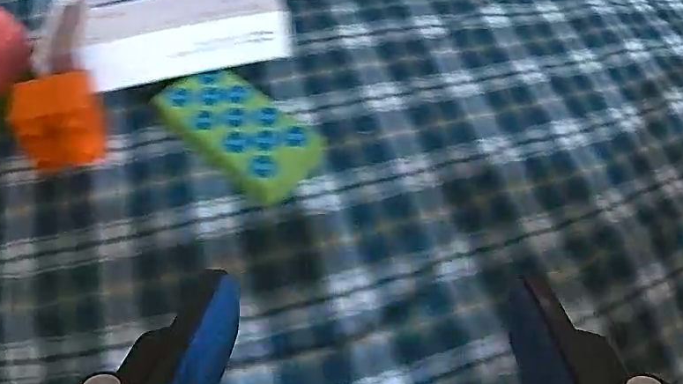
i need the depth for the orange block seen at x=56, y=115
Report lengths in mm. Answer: 165 mm
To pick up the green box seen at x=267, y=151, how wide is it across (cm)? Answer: 3.2 cm
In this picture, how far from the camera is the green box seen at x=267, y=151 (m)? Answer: 0.186 m
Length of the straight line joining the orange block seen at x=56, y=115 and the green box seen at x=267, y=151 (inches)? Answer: 3.0 in
